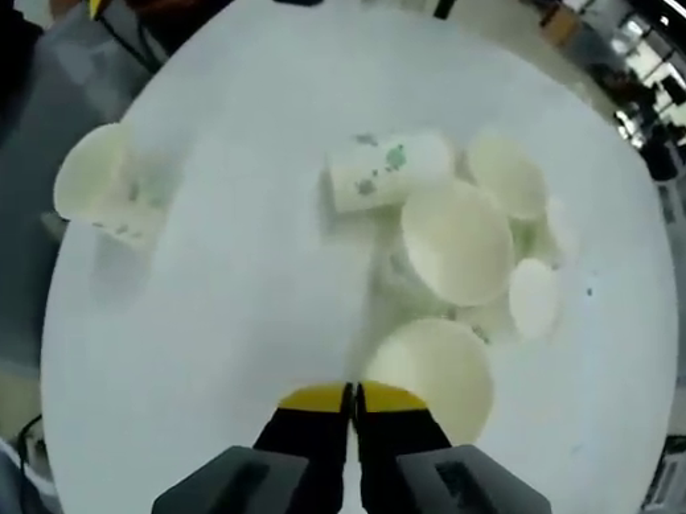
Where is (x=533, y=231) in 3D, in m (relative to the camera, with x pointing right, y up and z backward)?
(0.125, 0.017, -0.155)

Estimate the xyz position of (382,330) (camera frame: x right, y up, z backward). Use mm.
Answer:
(30, -55, -204)

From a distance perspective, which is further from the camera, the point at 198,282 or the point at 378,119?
the point at 378,119

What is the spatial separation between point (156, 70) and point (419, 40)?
39.4 centimetres

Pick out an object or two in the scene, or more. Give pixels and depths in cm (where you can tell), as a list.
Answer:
- lone cup (107, 184)
- white bench (243, 293): 19.6 cm

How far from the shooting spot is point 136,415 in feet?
0.498

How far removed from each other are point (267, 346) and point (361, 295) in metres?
0.079

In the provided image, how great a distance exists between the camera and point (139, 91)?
9.75 inches

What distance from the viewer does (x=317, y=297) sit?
0.668 feet

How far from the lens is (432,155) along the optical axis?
17.5cm

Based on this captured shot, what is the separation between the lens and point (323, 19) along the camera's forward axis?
1.048 ft

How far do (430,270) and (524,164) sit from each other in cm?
12.2

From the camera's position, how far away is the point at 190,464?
0.489 feet

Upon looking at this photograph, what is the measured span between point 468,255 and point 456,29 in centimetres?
53.2

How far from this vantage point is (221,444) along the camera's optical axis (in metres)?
0.160

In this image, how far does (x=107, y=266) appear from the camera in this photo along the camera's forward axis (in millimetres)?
181

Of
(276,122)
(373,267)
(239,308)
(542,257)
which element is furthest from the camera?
(276,122)

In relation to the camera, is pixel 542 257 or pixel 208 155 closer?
pixel 542 257
